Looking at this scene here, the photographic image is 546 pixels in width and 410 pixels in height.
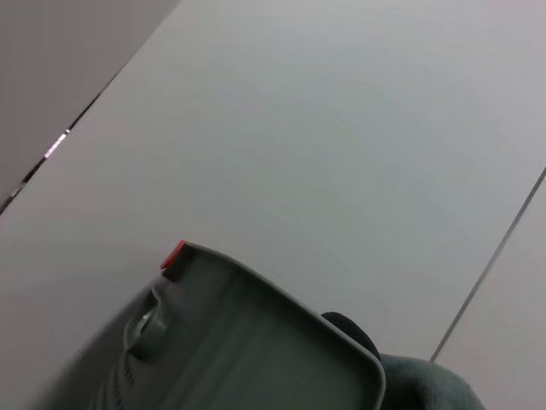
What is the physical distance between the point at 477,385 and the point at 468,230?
15.9 centimetres

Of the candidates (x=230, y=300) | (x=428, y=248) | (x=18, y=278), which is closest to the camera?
(x=230, y=300)

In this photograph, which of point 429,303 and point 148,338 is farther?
point 429,303

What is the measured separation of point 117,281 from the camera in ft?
1.417

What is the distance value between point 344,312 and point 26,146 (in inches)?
12.23

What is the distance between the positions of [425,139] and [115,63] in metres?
0.298

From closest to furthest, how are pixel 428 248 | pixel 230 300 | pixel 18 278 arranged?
pixel 230 300 < pixel 18 278 < pixel 428 248

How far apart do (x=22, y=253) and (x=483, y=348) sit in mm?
446

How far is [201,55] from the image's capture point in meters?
0.452

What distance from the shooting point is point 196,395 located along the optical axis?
8.51 inches

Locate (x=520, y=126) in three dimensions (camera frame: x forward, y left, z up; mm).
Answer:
(549, -265, 84)

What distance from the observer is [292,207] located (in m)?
0.477

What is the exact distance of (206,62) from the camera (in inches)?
17.86

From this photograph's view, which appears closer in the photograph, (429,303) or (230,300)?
(230,300)

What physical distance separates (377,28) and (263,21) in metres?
0.114

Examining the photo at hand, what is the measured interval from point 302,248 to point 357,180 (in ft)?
0.278

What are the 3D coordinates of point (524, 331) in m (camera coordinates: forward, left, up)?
(0.550, -0.269, -0.131)

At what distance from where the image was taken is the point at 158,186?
1.449 ft

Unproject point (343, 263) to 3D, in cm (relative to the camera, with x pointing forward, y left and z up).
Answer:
(49.2, -7.2, -5.3)

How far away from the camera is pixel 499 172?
54.2 centimetres

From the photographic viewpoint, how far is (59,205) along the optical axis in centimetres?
42.1

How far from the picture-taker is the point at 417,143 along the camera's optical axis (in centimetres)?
51.4

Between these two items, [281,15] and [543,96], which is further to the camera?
[543,96]
